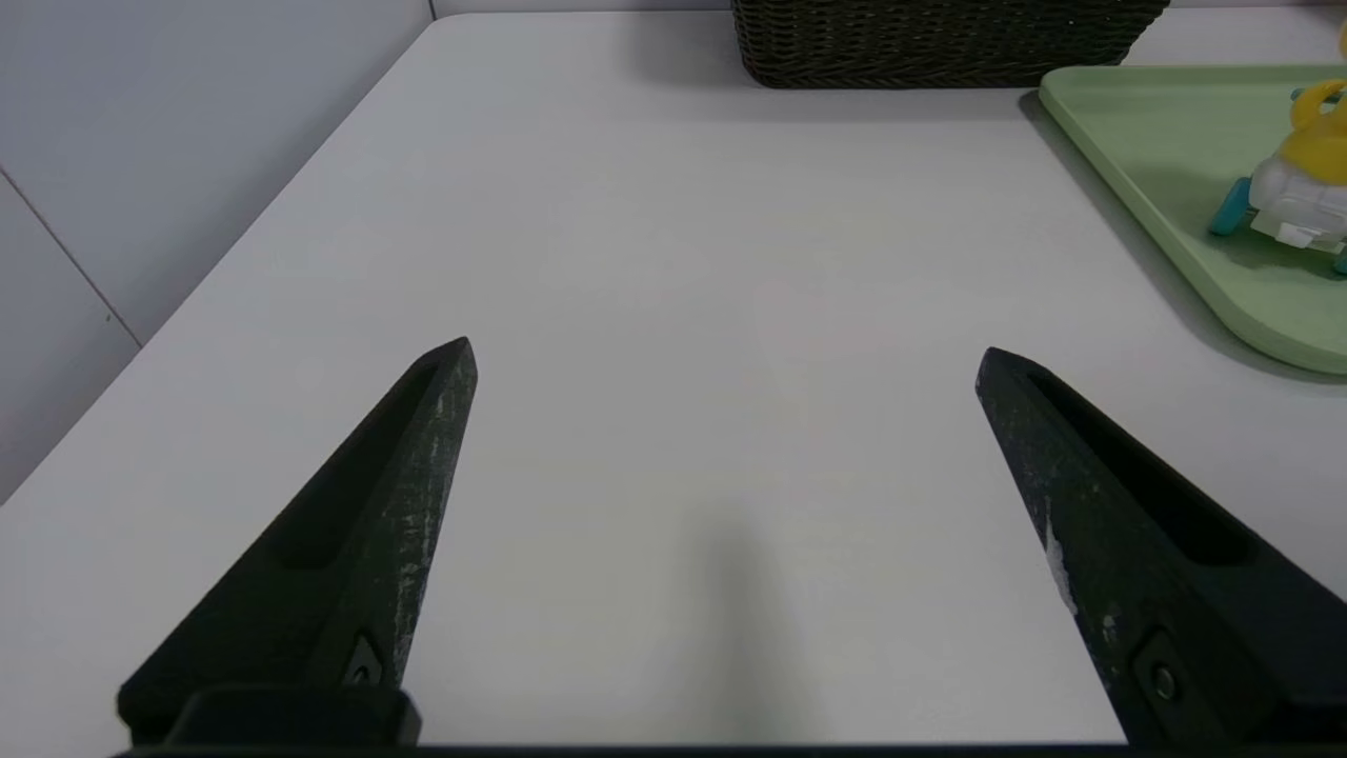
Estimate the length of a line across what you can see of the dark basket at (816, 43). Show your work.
Real size ≈ 23.5 cm
Opposite edges: (739, 44), (1130, 44)
Size in pixels = 1130 − 739 = 391 px
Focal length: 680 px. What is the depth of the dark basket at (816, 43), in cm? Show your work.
Distance = focal length × real size ÷ size in pixels = 680 × 23.5 ÷ 391 = 40.9 cm
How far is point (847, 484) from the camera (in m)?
0.213
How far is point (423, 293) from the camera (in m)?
0.290
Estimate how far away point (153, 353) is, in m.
0.266
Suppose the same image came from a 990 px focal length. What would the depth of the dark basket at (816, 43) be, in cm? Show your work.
Distance = focal length × real size ÷ size in pixels = 990 × 23.5 ÷ 391 = 59.5 cm
